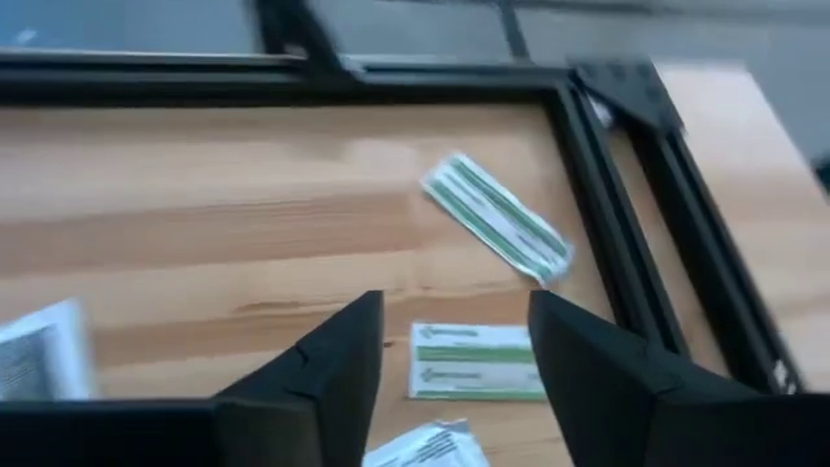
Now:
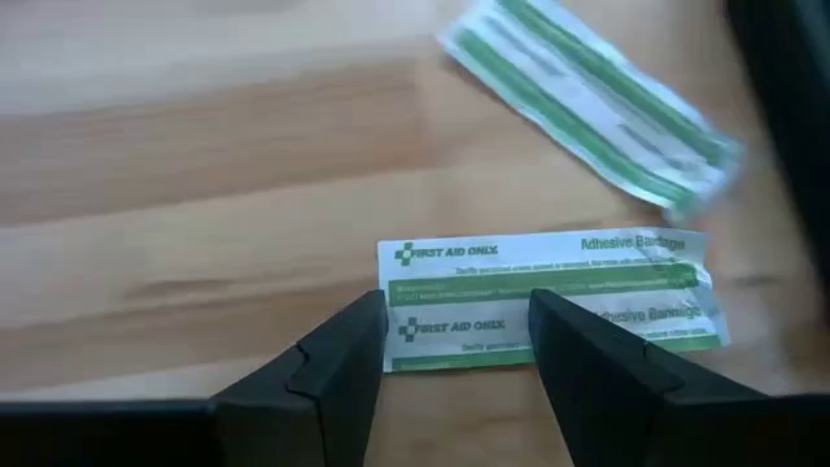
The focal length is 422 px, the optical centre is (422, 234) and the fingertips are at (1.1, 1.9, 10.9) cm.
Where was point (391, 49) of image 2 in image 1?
[394, 186]
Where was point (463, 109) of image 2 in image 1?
[434, 221]
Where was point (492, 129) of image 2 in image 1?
[449, 233]
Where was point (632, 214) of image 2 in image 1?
[522, 282]
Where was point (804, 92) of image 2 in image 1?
[601, 222]
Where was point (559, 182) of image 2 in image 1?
[484, 263]
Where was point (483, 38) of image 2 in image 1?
[444, 184]
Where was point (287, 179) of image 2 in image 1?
[333, 250]
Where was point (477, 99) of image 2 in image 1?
[442, 216]
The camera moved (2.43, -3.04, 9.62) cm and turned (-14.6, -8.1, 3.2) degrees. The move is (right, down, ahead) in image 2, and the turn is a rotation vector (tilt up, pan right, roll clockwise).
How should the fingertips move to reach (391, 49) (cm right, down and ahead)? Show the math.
Same point in image 1: (394, 186)
Lens distortion: small
Without the rotation = (394, 186) rotated by (14.6, 8.1, -3.2) degrees = (448, 71)
Parallax in x = 448 - 391 = 57 px
Pixels from centre = 448 - 422 = 26 px
Depth = (focal length * move right - pixels from centre * move ahead) / parallax = (422 * 2.43 - 26 * 9.62) / 57 = (1025.46 - 250.12) / 57 = 775.34 / 57 = 13.6 cm
Right of the camera = (x - centre x) * depth / focal length = (391 - 422) * 13.6 / 422 = -1.0 cm
Down from the camera = (y - centre y) * depth / focal length = (49 - 234) * 13.6 / 422 = -6.0 cm
Offset = (right, down, depth) - fingertips = (-1.0, -6.0, 13.6) - (1.1, 1.9, 10.9) = (-2.1, -7.9, 2.7) cm
Would closing now pinch that exact spot? no
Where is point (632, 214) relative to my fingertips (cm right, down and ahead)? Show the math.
Same point in image 1: (522, 282)
Lens distortion: small
Without the rotation = (522, 282) rotated by (14.6, 8.1, -3.2) degrees = (588, 166)
Parallax in y = 166 - 214 = -48 px
Pixels from centre = 166 - 234 = -68 px
Depth = (focal length * move down - pixels from centre * move ahead) / parallax = (422 * (-3.04) - (-68) * 9.62) / (-48) = (-1282.88 - (-654.16)) / (-48) = -628.72 / (-48) = 13.1 cm
Right of the camera = (x - centre x) * depth / focal length = (632 - 422) * 13.1 / 422 = 6.5 cm
Down from the camera = (y - centre y) * depth / focal length = (214 - 234) * 13.1 / 422 = -0.6 cm
Offset = (right, down, depth) - fingertips = (6.5, -0.6, 13.1) - (1.1, 1.9, 10.9) = (5.4, -2.5, 2.2) cm
Would closing now pinch that exact spot? no
